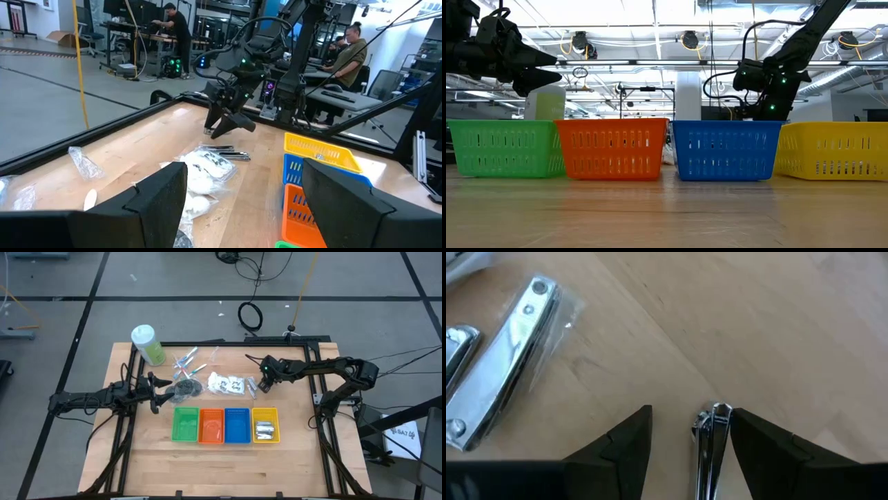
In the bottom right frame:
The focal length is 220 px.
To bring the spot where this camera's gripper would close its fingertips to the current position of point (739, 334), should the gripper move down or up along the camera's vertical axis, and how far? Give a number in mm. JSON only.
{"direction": "up", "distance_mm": 41}

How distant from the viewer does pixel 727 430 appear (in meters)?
0.107

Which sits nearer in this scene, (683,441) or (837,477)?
(837,477)

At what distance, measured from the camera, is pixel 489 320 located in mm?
93

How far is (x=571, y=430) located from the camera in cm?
9.7

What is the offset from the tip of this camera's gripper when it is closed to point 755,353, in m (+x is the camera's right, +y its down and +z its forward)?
(0.033, -0.031, 0.004)

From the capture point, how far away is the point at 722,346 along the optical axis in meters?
0.110

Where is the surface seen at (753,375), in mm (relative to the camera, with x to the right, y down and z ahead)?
(43, -1, 112)

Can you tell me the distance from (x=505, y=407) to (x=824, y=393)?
153 millimetres

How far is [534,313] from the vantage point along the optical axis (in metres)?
0.091

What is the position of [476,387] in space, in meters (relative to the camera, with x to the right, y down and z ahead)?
(-0.074, 0.003, 0.085)

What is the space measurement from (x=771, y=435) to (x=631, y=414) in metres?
0.058

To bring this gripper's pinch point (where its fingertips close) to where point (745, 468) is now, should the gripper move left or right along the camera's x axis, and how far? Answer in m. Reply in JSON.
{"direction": "right", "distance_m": 0.020}

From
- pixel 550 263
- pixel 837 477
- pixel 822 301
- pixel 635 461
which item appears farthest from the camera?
pixel 822 301

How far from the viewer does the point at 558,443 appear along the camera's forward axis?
96 mm

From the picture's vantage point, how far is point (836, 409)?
0.393ft

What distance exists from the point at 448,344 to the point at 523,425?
4.1cm

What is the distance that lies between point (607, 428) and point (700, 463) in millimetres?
46

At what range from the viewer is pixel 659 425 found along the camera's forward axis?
0.104 metres

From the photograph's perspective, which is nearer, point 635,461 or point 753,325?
point 635,461

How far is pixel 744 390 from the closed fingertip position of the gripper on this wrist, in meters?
0.030

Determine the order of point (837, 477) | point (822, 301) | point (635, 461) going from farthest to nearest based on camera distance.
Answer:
1. point (822, 301)
2. point (635, 461)
3. point (837, 477)

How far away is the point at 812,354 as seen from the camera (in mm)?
118

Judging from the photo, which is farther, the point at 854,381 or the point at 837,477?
the point at 854,381

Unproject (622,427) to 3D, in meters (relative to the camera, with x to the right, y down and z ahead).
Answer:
(-0.017, 0.018, 0.081)

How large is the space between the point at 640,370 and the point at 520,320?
0.052 m

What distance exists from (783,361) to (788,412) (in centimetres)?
2.7
